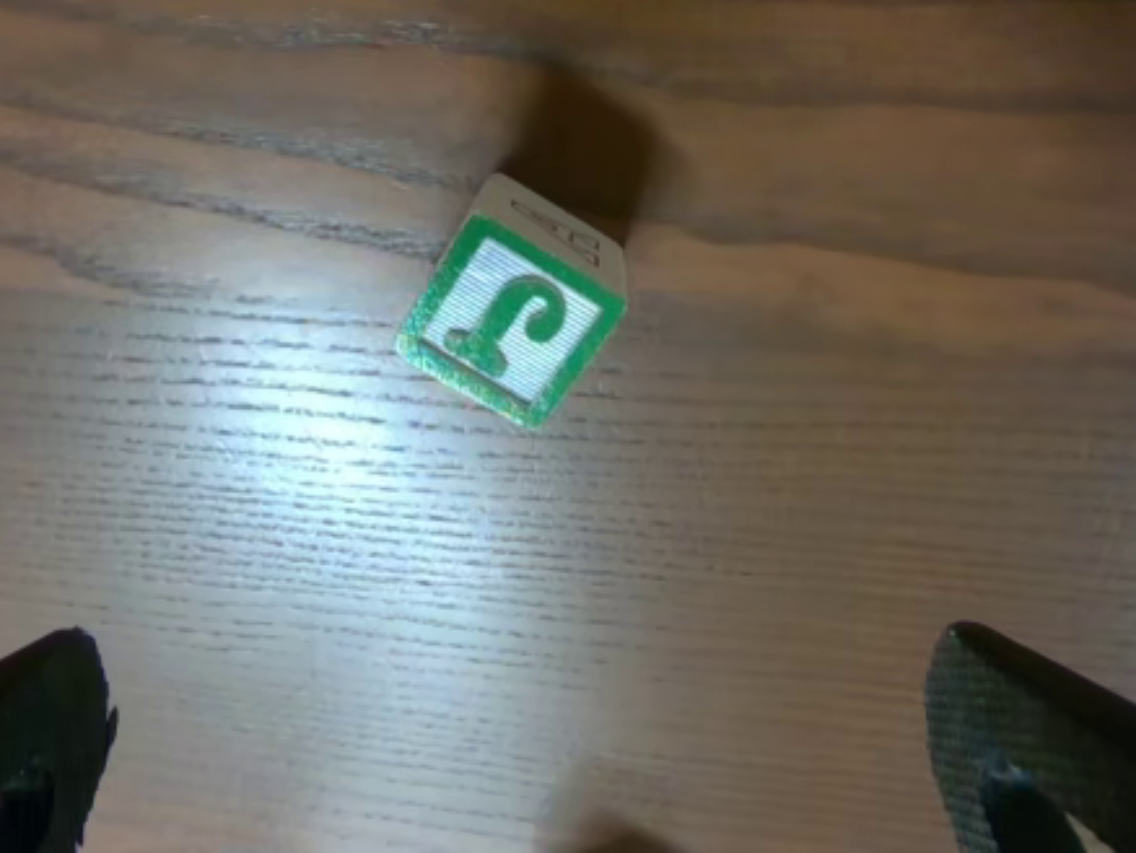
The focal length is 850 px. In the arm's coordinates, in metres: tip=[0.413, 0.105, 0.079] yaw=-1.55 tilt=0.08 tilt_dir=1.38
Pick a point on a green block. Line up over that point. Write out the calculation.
Green block: pixel (512, 317)
Where the gripper would land: (531, 444)
Offset right in the picture ≈ -0.004 m
Offset up in the picture ≈ 0.024 m
Picture right, in the arm's axes = (cos(yaw), sin(yaw)) = (cos(-1.55), sin(-1.55)) = (0.021, -1.000)
Picture up, in the arm's axes = (-sin(yaw), cos(yaw)) = (1.000, 0.021)
Move = offset right * picture right + offset up * picture up = -0.004 * (0.021, -1.000) + 0.024 * (1.000, 0.021) = (0.024, 0.005) m
Goal = tip + move = (0.413, 0.105) + (0.024, 0.005) = (0.437, 0.110) m
Distance to move = sqrt(0.024^2 + 0.005^2) = 0.025 m
Lined up already (within 0.02 m)? 0.025 >= 0.02, so no
